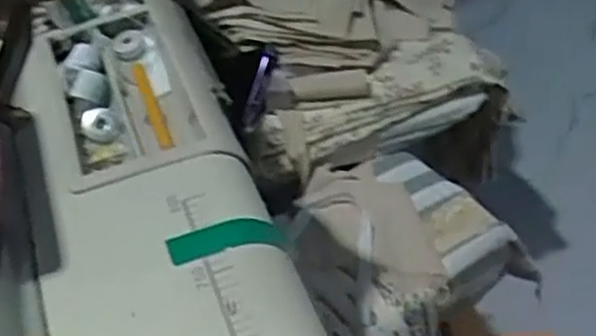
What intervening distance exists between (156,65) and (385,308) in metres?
0.34

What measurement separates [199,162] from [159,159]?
22 mm

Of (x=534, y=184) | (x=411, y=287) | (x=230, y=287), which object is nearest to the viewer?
(x=230, y=287)

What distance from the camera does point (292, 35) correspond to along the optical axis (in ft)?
2.96

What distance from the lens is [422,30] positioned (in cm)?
96.2

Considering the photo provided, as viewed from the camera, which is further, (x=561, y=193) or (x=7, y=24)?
(x=561, y=193)

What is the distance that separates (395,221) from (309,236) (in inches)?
3.38

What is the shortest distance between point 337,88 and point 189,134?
48.4cm

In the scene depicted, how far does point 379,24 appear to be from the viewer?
3.077 feet

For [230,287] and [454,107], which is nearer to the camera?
[230,287]

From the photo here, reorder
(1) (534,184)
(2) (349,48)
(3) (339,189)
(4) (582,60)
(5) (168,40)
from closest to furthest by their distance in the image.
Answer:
(5) (168,40) < (3) (339,189) < (2) (349,48) < (1) (534,184) < (4) (582,60)

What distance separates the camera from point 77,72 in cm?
46.9

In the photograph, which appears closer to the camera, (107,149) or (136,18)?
(107,149)

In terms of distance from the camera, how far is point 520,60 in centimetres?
156.4

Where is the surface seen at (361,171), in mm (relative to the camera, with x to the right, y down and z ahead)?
(67, 4, 831)

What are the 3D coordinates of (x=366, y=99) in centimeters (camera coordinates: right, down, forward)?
(7.8, -7.8, 90.1)

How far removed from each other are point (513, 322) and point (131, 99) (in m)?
0.89

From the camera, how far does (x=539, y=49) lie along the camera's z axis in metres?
1.57

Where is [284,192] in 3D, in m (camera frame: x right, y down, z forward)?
(-0.016, 0.027, 0.880)

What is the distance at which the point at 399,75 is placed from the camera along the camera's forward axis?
910 millimetres

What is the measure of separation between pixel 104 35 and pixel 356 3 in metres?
0.49

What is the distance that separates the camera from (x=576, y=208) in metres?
1.29

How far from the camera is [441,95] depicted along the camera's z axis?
91.2 cm
